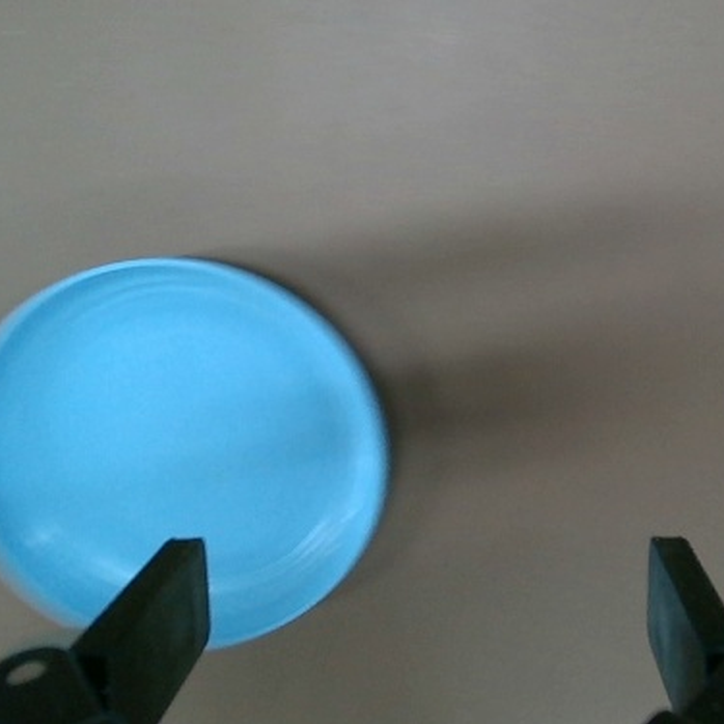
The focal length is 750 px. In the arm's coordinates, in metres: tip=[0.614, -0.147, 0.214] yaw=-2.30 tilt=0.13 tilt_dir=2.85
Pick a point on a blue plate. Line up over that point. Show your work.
Blue plate: pixel (151, 402)
Where the gripper would land: (433, 308)
Error right in the picture ~ -0.141 m
Error up in the picture ~ -0.042 m
Picture right, in the arm's axes = (cos(yaw), sin(yaw)) = (cos(-2.30), sin(-2.30)) = (-0.666, -0.746)
Picture up, in the arm's axes = (-sin(yaw), cos(yaw)) = (0.746, -0.666)
Move = error right * picture right + error up * picture up = -0.141 * (-0.666, -0.746) + (-0.042) * (0.746, -0.666) = (0.063, 0.133) m
Target = tip + move = (0.614, -0.147) + (0.063, 0.133) = (0.677, -0.014) m
Distance to move = sqrt(0.063**2 + 0.133**2) = 0.147 m
Lined up before the move (within 0.02 m)? 0.147 >= 0.02, so no
